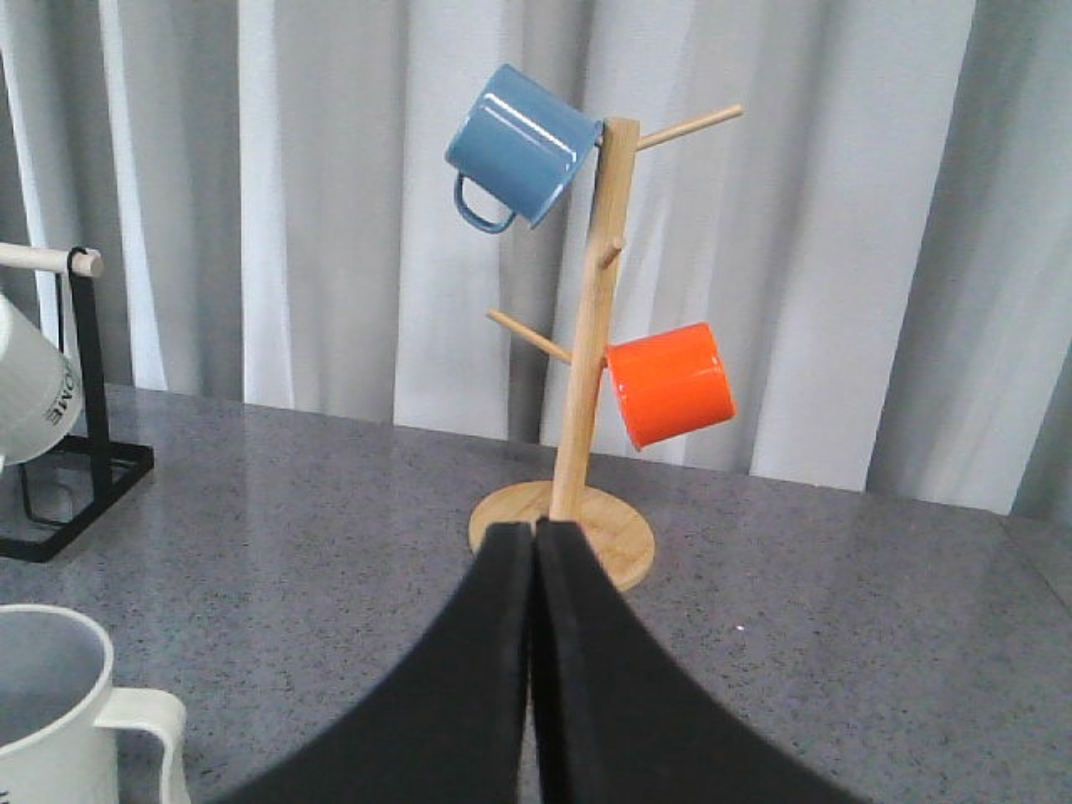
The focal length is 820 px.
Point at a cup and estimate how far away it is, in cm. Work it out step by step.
Pixel: (523, 143)
Opposite edges: (461, 127), (561, 188)
Apparent size = √((561 − 461)² + (188 − 127)²) = 117 px
Real size ≈ 6.6 cm
Distance = focal length × real size / apparent size = 820 × 6.6 / 117 = 46.3 cm
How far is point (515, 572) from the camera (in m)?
0.096
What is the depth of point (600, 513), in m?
0.601
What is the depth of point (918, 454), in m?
0.691
